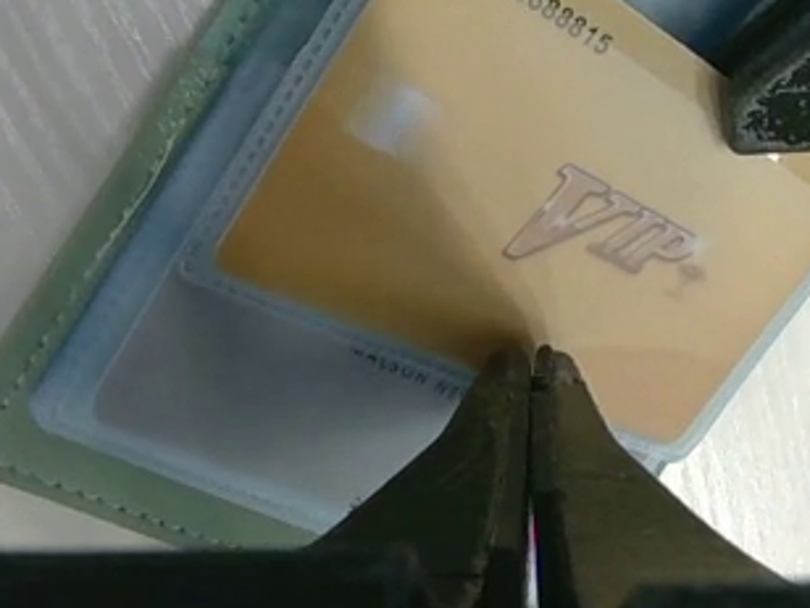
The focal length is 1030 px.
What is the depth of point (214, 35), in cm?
12.2
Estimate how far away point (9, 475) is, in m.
0.129
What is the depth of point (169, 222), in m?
0.126
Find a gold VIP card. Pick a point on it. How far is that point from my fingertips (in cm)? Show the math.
Where the fingertips would meet: pixel (532, 379), depth ≈ 14.9 cm
Gold VIP card: pixel (516, 246), depth ≈ 14.1 cm
Ahead = object depth - fingertip depth = 14.1 - 14.9 = -0.8 cm
Right of the fingertips ≈ -0.2 cm
Down from the fingertips ≈ -1.9 cm
Distance = √(ahead² + right² + down²) = √((-0.8)² + (-0.2)² + (-1.9)²) = 2.1 cm
